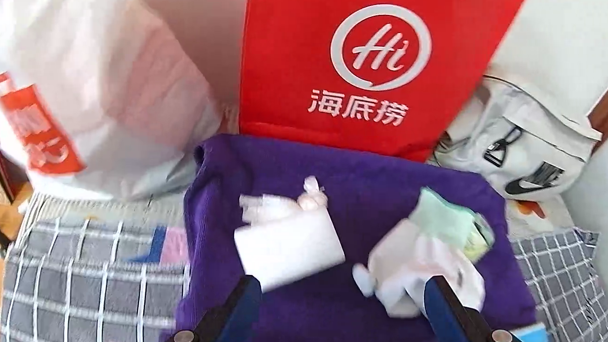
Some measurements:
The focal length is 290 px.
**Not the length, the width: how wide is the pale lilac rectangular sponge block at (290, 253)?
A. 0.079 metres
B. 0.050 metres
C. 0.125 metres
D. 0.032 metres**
B

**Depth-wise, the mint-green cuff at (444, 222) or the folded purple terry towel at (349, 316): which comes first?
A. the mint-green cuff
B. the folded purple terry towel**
B

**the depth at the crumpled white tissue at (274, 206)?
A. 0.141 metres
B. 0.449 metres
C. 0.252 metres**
C

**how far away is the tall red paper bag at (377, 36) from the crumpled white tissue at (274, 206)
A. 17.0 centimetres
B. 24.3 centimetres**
A

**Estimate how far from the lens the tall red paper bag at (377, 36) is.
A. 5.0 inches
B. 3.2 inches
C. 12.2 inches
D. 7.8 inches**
D

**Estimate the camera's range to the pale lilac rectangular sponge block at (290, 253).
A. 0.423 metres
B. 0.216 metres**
B

